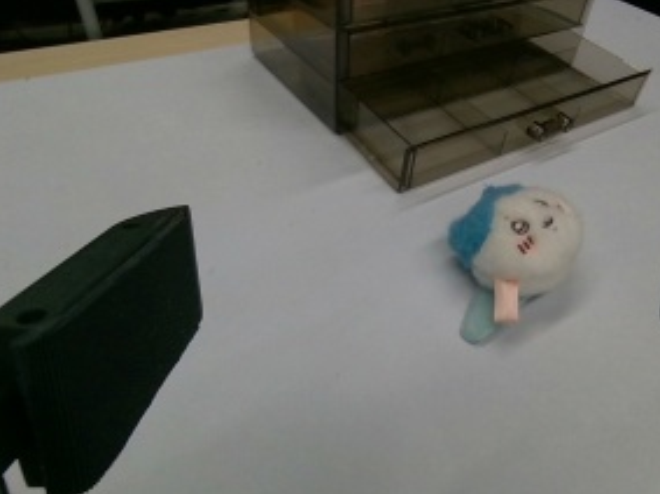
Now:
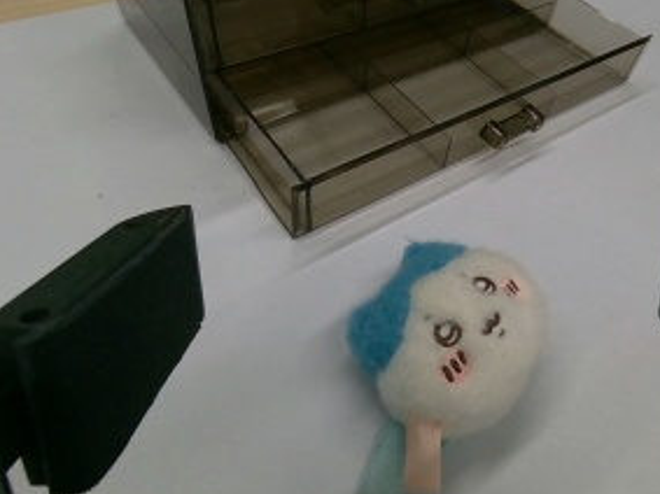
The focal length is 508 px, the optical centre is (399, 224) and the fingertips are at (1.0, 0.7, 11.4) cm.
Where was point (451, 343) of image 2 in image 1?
[522, 232]
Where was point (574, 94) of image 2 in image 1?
[594, 112]
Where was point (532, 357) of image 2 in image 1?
[576, 243]
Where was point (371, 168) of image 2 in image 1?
[451, 151]
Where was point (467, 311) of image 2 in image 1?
[532, 214]
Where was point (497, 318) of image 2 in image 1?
[551, 220]
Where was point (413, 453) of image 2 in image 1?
[500, 299]
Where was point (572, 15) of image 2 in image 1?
[590, 56]
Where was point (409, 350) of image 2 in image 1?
[496, 235]
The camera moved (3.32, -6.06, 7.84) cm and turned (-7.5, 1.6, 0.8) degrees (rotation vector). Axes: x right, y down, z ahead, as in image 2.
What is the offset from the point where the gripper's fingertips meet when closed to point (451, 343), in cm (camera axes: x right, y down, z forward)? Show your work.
Match in image 1: (522, 232)
Lens distortion: small
Without the rotation = (522, 232) rotated by (7.5, -1.6, -0.8) degrees = (507, 164)
Disparity in y = 164 - 343 = -179 px
Pixels from centre = 164 - 224 = -60 px
Depth = (focal length · move down - pixels from centre · move ahead) / disparity = (508 · (-6.06) - (-60) · 7.84) / (-179) = (-3078.48 - (-470.4)) / (-179) = -2608.08 / (-179) = 14.6 cm
Right of the camera = (x - centre x) · depth / focal length = (451 - 399) · 14.6 / 508 = 1.5 cm
Down from the camera = (y - centre y) · depth / focal length = (343 - 224) · 14.6 / 508 = 3.4 cm
From the fingertips = (right, down, depth) - fingertips = (1.5, 3.4, 14.6) - (1.0, 0.7, 11.4) = (0.5, 2.7, 3.2) cm
Would closing now pinch that exact spot? no
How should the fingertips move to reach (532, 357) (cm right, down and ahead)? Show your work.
Match in image 1: (576, 243)
Lens distortion: small
Without the rotation = (576, 243) rotated by (7.5, -1.6, -0.8) degrees = (561, 174)
Disparity in y = 174 - 357 = -183 px
Pixels from centre = 174 - 224 = -50 px
Depth = (focal length · move down - pixels from centre · move ahead) / disparity = (508 · (-6.06) - (-50) · 7.84) / (-183) = (-3078.48 - (-392)) / (-183) = -2686.48 / (-183) = 14.7 cm
Right of the camera = (x - centre x) · depth / focal length = (532 - 399) · 14.7 / 508 = 3.8 cm
Down from the camera = (y - centre y) · depth / focal length = (357 - 224) · 14.7 / 508 = 3.8 cm
From the fingertips = (right, down, depth) - fingertips = (3.8, 3.8, 14.7) - (1.0, 0.7, 11.4) = (2.8, 3.1, 3.3) cm
Would closing now pinch that exact spot? no
